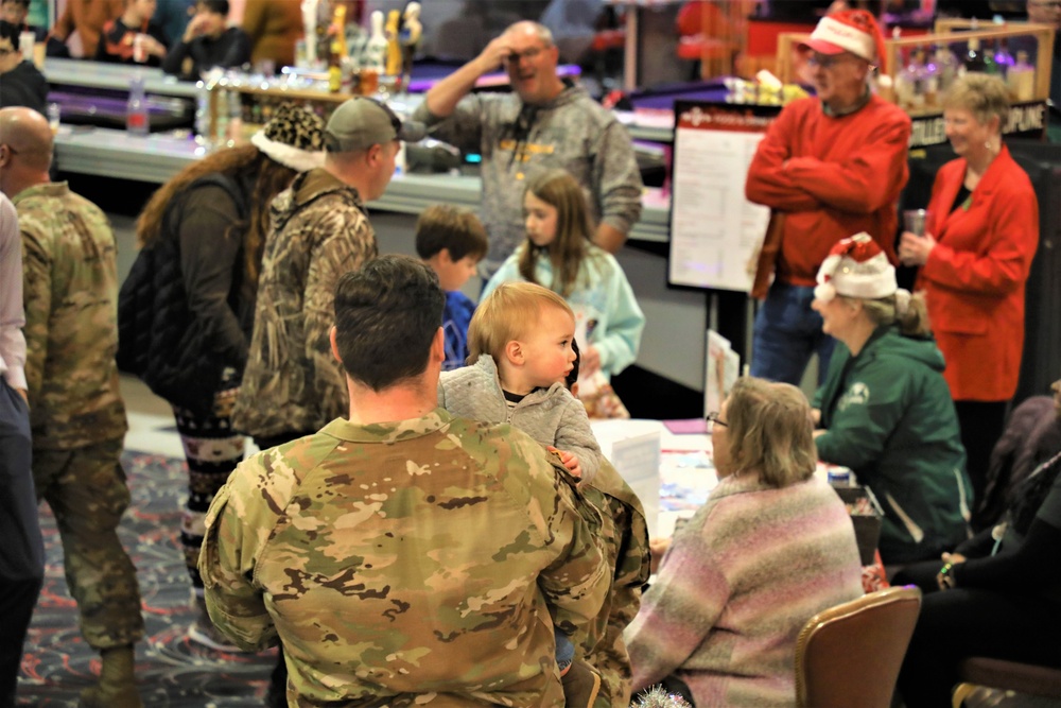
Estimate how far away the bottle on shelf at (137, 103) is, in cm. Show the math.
Endpoints: (138, 73), (137, 134)
Physical size: about 29.5 cm
Apparent size = sqrt((138 - 137)^2 + (134 - 73)^2) = 61 px
Focal length: about 2690 px
Depth = focal length * physical size / apparent size = 2690 * 29.5 / 61 = 1300.9 cm
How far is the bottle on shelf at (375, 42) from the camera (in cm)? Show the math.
Endpoints: (377, 10), (371, 69)
Physical size: about 26.2 cm
Apparent size = sqrt((377 - 371)^2 + (69 - 10)^2) = 59 px
Depth = focal length * physical size / apparent size = 2690 * 26.2 / 59 = 1194.5 cm
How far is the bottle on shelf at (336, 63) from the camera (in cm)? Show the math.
Endpoints: (336, 42), (334, 92)
Physical size: about 21.1 cm
Apparent size = sqrt((336 - 334)^2 + (92 - 42)^2) = 50 px
Depth = focal length * physical size / apparent size = 2690 * 21.1 / 50 = 1135.2 cm
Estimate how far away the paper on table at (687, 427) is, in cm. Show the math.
Endpoints: (664, 427), (707, 424)
Physical size: about 12.6 cm
Apparent size = sqrt((707 - 664)^2 + (427 - 424)^2) = 43 px
Depth = focal length * physical size / apparent size = 2690 * 12.6 / 43 = 788.2 cm
